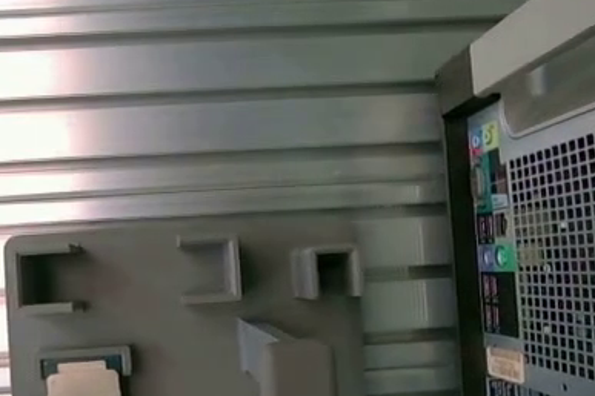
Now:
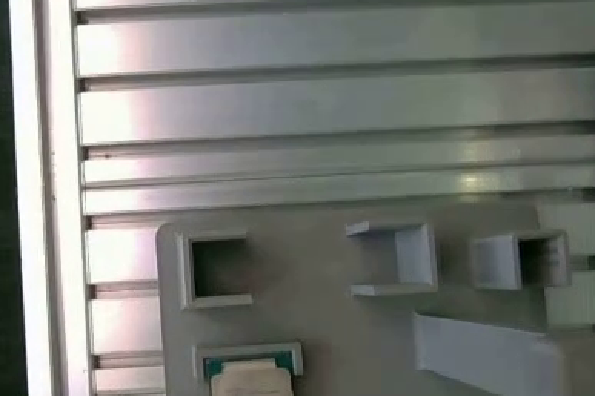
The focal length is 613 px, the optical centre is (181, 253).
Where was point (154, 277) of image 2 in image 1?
[3, 285]
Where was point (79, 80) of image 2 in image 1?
out of view
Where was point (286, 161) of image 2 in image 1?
[126, 180]
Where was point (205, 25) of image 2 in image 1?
[53, 55]
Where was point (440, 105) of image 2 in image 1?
[268, 128]
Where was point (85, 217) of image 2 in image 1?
out of view
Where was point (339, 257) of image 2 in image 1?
[170, 268]
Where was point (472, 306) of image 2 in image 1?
[293, 312]
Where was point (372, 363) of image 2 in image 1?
[200, 364]
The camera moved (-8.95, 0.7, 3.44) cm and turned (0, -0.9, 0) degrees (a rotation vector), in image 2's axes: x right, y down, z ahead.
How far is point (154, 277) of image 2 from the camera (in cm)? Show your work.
Same point in image 1: (3, 285)
Lens distortion: small
Corrected for the turn = (3, 285) rotated by (0, 0.9, 0) degrees = (13, 285)
Parallax in x = 13 - 154 = -141 px
Pixels from centre = 13 - 181 = -168 px
Depth = (focal length * move right - pixels from centre * move ahead) / parallax = (613 * (-8.95) - (-168) * 3.44) / (-141) = (-5486.35 - (-577.92)) / (-141) = -4908.43 / (-141) = 34.8 cm
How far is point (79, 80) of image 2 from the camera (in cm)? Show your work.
Same point in image 1: out of view, so can't triangulate
Depth by eye ~ 35.6 cm
